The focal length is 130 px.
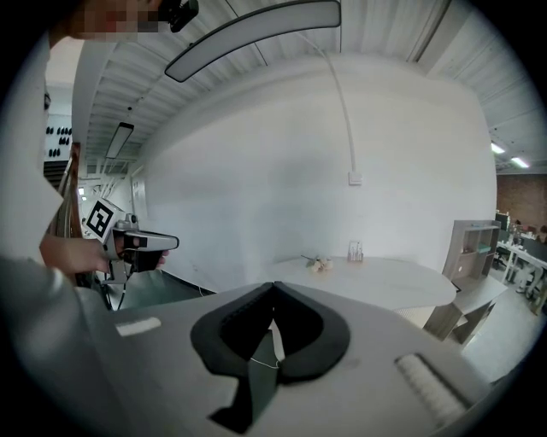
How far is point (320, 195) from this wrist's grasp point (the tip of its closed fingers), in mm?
879

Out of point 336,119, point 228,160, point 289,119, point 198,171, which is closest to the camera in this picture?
point 336,119

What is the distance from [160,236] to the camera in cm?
20.3

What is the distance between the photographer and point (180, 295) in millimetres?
1431

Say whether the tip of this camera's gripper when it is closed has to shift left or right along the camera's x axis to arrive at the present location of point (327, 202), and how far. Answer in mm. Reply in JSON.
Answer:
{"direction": "right", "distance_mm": 405}

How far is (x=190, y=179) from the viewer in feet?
4.143

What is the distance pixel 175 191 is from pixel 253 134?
1.192 m

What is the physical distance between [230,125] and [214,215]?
874 mm

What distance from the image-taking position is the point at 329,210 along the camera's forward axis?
87.8 centimetres

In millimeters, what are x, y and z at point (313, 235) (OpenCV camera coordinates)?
(311, 134, 943)

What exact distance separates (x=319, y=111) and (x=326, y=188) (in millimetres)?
600

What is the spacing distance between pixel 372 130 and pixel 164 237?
124.0 cm

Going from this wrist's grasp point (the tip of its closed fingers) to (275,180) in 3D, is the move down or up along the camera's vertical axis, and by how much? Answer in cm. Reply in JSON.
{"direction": "up", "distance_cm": 33.9}

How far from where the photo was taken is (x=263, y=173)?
992mm

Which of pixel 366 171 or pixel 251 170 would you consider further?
pixel 251 170

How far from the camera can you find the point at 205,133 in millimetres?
1118

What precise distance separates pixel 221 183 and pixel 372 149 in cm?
125.6

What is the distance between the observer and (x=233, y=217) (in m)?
1.142

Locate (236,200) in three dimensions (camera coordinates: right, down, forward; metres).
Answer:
(-0.317, -0.154, 1.108)

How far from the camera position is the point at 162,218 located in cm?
156.8

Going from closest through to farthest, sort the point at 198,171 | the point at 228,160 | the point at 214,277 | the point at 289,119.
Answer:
1. the point at 289,119
2. the point at 228,160
3. the point at 198,171
4. the point at 214,277

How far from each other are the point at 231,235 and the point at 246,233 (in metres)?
0.176

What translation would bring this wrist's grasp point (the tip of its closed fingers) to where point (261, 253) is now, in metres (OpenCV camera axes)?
(-0.083, 0.270, 1.003)

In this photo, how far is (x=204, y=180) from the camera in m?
1.194

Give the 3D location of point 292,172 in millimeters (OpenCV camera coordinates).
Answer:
(153, -333, 920)

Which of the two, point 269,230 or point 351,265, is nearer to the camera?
point 351,265

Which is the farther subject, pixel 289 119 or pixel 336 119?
pixel 289 119
